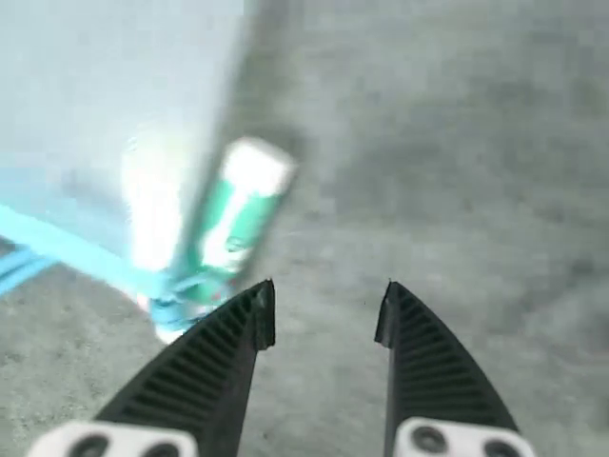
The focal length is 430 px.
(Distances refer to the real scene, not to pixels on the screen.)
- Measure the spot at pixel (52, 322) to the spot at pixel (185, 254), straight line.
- Somewhere around 73 millimetres.
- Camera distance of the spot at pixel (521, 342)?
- Around 181 millimetres.
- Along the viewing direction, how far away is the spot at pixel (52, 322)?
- Approximately 182 millimetres.
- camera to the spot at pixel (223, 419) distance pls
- It's 84 millimetres away.
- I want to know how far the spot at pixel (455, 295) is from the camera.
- That's 175 millimetres.
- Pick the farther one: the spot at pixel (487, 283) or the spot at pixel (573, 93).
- The spot at pixel (487, 283) is more distant.
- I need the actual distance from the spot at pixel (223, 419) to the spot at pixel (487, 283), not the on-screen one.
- The distance is about 126 millimetres.
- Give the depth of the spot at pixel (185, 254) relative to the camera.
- The camera is 159 millimetres from the spot at pixel (185, 254).
